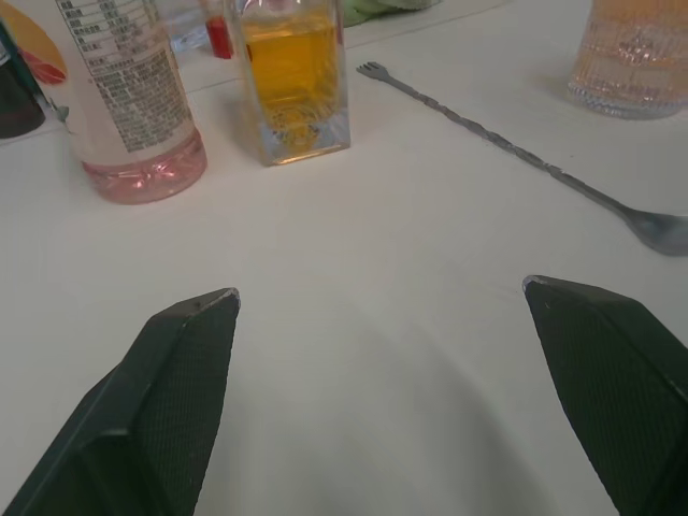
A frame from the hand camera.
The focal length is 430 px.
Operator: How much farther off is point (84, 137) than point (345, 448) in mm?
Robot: Around 62mm, I think.
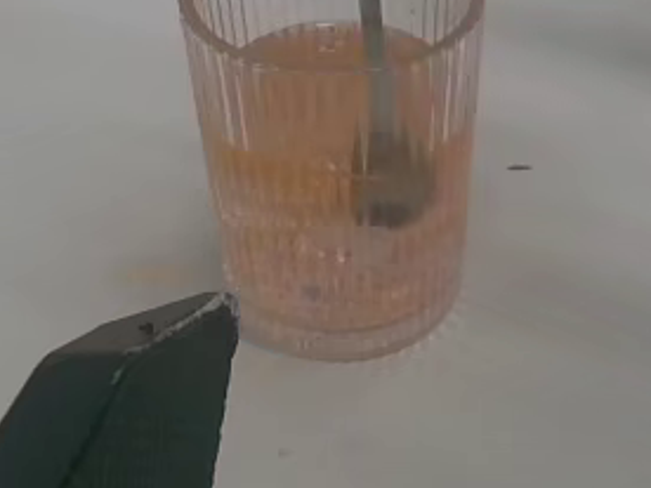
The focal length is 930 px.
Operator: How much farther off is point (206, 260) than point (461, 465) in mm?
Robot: Around 52mm, I think.
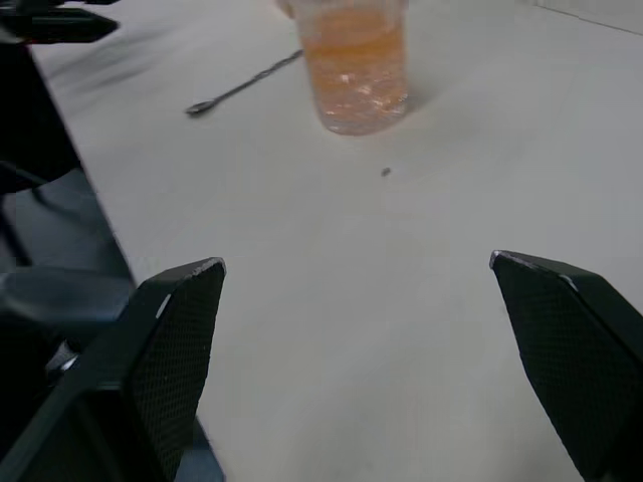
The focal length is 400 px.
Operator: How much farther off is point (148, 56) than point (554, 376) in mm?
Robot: Around 358mm, I think.
